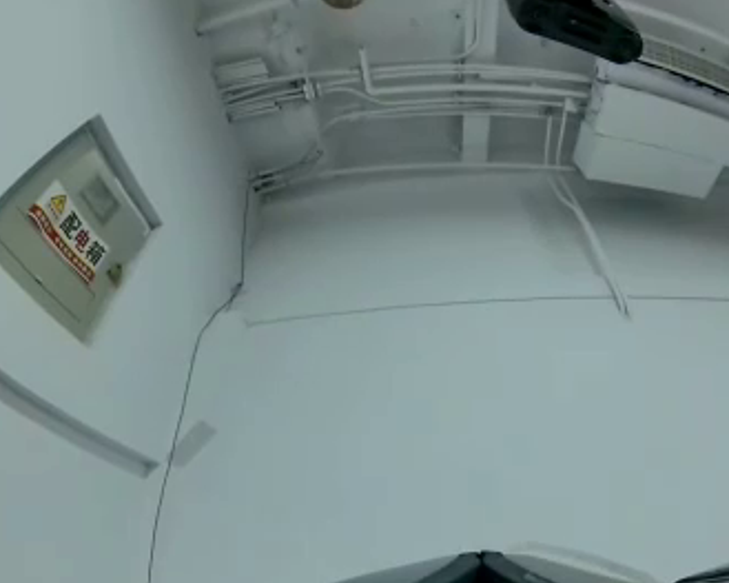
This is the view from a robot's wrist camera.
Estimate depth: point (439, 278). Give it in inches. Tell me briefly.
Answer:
Relative to the camera, point (439, 278) sits at a depth of 54.6 inches.
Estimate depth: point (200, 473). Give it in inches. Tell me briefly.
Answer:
Relative to the camera, point (200, 473) sits at a depth of 40.1 inches.
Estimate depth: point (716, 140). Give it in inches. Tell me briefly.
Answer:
Relative to the camera, point (716, 140) sits at a depth of 44.7 inches.
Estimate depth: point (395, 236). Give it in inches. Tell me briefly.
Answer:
Relative to the camera, point (395, 236) sits at a depth of 64.6 inches.
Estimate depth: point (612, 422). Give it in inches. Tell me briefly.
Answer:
Relative to the camera, point (612, 422) sits at a depth of 31.3 inches.
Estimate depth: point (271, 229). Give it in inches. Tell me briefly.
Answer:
Relative to the camera, point (271, 229) sits at a depth of 74.7 inches.
